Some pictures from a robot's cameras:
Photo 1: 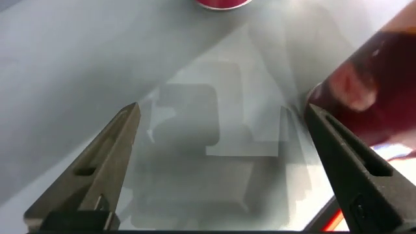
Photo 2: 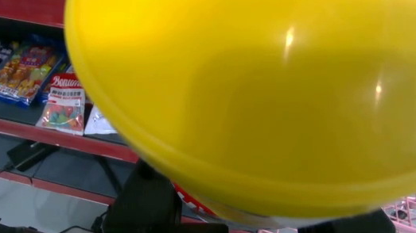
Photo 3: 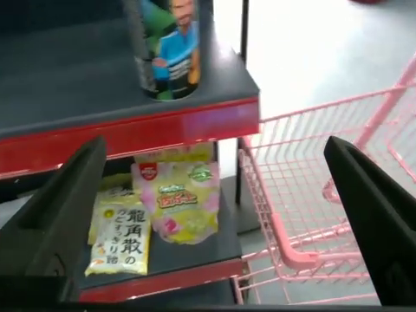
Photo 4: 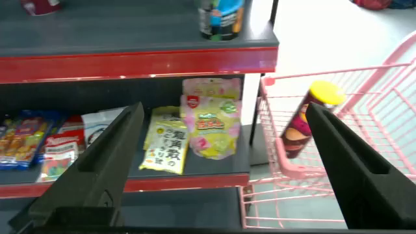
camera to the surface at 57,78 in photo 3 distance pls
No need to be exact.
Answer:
354 mm.
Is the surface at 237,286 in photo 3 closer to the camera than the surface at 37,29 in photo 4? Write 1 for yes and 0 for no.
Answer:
0
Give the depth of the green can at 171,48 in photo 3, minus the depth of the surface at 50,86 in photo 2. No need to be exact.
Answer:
-470 mm.
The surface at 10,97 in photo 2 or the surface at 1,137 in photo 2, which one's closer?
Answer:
The surface at 10,97 in photo 2.
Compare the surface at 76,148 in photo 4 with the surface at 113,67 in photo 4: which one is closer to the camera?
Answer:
The surface at 113,67 in photo 4.
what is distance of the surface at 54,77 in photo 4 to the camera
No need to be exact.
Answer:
344 mm.
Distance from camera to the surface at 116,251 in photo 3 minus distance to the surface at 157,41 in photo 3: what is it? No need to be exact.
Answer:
357 mm.
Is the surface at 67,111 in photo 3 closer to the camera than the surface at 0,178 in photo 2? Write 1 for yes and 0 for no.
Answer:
1
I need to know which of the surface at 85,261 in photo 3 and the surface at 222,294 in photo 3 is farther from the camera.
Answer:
The surface at 222,294 in photo 3.
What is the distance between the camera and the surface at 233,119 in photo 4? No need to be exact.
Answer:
583 mm.
